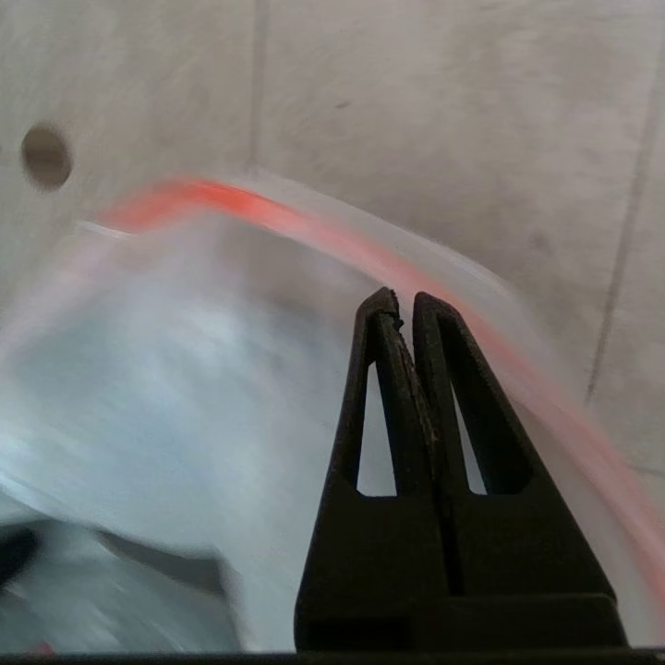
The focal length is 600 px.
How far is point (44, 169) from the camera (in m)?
0.586
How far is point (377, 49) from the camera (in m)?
0.464
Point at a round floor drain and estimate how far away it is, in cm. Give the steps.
Location: (42, 146)
Opposite edges: (35, 126), (55, 189)
Apparent size = √((55 − 35)² + (189 − 126)²) = 66 px
Actual size ≈ 6.2 cm
Depth = focal length × actual size ÷ apparent size = 600 × 6.2 ÷ 66 = 56.4 cm
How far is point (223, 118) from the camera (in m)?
0.516
